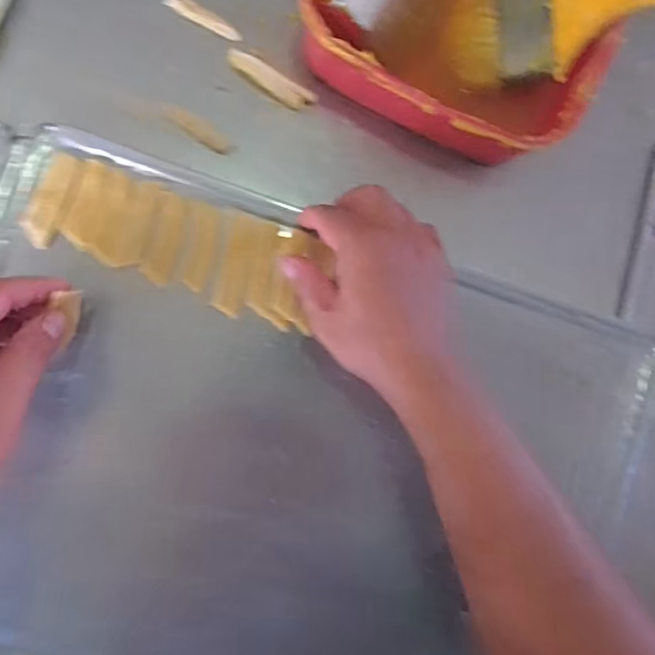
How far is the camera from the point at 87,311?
0.368 m

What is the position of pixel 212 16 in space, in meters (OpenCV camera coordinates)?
(-0.085, -0.228, 0.403)

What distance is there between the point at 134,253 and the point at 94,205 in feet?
0.132

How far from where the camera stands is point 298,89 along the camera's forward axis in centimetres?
40.6

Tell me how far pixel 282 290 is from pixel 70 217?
14.6cm

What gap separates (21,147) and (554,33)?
361 mm

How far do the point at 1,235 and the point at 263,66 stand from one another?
0.686 ft

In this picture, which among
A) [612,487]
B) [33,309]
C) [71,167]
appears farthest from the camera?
[612,487]

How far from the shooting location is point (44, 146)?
0.366 m

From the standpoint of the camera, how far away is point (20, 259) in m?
0.363

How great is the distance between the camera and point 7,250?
362 mm

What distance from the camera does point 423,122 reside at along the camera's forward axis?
0.421 metres

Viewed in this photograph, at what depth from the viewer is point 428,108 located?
0.364 meters

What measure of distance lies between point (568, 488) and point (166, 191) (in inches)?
13.51

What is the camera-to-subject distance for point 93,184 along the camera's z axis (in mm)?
370

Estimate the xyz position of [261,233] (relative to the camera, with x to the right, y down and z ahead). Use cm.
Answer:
(-4.5, -6.4, 38.0)

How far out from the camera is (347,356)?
0.321 meters

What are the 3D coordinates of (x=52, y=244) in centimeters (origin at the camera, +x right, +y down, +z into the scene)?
(-17.8, -5.5, 36.6)

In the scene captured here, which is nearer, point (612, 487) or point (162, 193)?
point (162, 193)

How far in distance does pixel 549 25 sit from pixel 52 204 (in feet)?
1.152

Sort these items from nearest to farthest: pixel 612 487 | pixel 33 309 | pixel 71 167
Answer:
pixel 33 309 < pixel 71 167 < pixel 612 487

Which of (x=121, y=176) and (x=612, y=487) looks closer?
(x=121, y=176)

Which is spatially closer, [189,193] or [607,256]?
[189,193]
